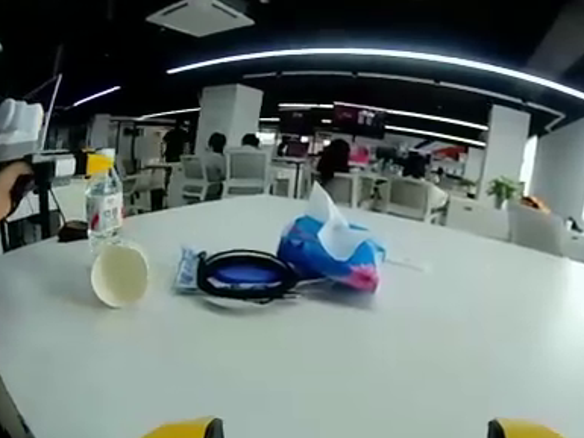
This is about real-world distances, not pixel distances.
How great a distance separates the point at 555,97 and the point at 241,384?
15.933 feet

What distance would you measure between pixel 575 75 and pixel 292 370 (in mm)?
4216

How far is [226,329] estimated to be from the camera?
31.7cm

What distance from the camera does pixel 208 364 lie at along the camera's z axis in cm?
25.4

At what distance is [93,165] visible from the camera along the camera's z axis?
44.1cm

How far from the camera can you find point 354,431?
0.613ft

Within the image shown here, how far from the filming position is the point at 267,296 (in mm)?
386

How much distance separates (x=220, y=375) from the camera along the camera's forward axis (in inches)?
9.51

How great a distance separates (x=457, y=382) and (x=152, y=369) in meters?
0.28

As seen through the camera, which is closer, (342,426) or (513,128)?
(342,426)

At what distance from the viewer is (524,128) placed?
400.9cm

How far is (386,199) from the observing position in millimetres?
2833

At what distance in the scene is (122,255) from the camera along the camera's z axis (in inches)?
13.42

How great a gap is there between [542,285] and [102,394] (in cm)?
86.7

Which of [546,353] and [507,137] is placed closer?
[546,353]

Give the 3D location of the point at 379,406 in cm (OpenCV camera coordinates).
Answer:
(6.6, 14.7, 21.4)

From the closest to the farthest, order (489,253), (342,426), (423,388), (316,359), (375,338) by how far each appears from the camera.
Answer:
(342,426) → (423,388) → (316,359) → (375,338) → (489,253)

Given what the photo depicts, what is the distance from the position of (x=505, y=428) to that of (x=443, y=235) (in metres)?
1.08

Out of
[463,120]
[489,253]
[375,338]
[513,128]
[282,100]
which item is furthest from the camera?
[282,100]

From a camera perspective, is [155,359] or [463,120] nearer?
[155,359]

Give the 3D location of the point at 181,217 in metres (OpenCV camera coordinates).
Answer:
(-0.307, -0.014, 0.856)

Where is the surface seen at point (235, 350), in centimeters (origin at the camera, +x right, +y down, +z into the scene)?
(-5.6, 12.1, 28.0)

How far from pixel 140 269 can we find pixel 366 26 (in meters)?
3.86
